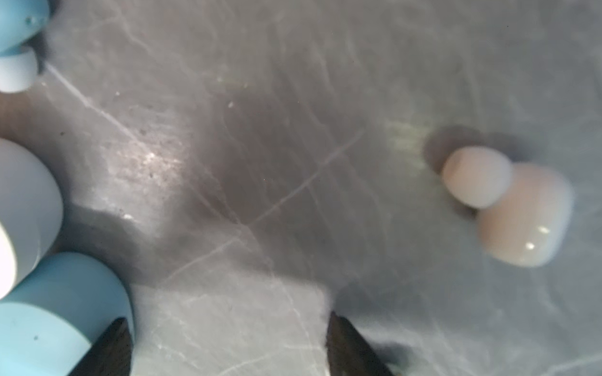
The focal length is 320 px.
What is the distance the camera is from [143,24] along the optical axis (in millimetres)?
66

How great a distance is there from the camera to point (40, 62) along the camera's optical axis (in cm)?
6.8

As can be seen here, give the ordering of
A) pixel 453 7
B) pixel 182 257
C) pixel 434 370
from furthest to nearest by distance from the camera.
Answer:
pixel 434 370
pixel 182 257
pixel 453 7

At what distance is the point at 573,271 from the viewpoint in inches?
4.03

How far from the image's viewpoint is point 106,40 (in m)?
0.067

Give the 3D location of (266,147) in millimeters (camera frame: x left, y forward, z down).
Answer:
(9, 82, -10)

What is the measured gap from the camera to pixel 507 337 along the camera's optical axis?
0.114 metres

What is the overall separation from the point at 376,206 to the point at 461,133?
0.025 m

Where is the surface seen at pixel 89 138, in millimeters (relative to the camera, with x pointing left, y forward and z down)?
(58, 78, -12)

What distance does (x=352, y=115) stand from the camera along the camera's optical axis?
3.13 inches

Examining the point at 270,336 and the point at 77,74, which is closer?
the point at 77,74

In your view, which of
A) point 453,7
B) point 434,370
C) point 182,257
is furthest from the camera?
point 434,370

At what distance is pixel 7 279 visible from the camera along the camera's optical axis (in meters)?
0.070

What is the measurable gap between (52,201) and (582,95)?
129 mm

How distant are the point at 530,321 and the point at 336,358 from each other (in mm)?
55

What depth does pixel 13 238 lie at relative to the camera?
0.066 m

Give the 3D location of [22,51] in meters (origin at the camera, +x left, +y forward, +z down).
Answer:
(0.065, 0.061, -0.030)

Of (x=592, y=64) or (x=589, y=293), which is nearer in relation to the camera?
(x=592, y=64)

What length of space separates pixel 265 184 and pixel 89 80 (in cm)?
5.3

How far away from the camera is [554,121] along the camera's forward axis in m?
0.083

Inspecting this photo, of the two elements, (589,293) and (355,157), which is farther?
(589,293)

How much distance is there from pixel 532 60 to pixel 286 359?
105 mm
